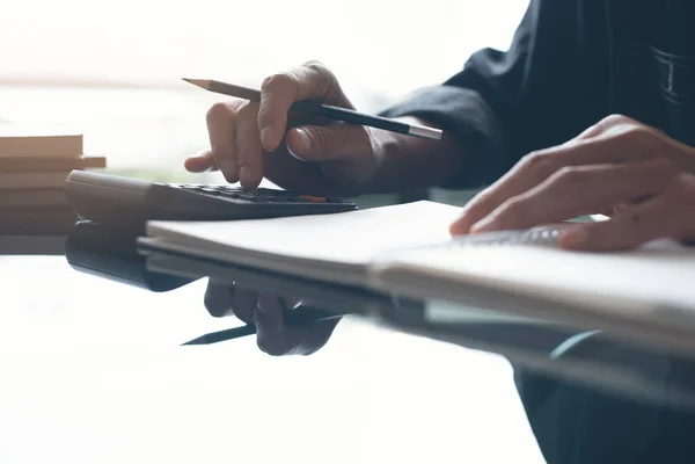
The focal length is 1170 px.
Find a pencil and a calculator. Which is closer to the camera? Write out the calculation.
Pencil: at (322, 110), depth: about 75.4 cm
Calculator: at (183, 201), depth: about 62.0 cm
Compare the depths: 62.0 < 75.4
Closer: calculator
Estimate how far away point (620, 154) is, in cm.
61.9
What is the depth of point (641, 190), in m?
0.59
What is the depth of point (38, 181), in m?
0.80
